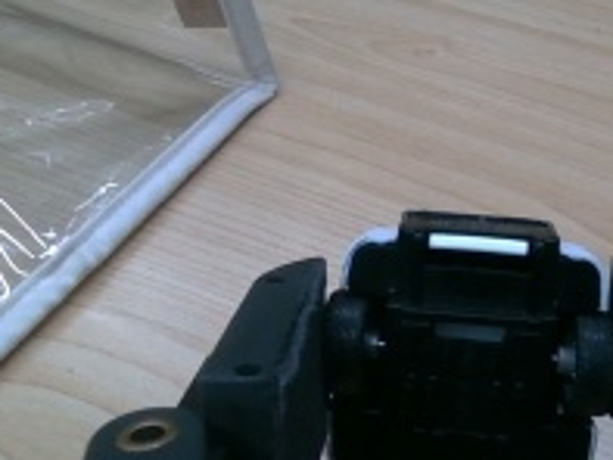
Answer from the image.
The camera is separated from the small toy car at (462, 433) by 0.093 m.
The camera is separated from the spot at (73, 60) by 0.289 m.
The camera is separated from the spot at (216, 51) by 0.279 m.
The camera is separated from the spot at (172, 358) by 0.184 m.
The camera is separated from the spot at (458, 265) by 0.094 m.
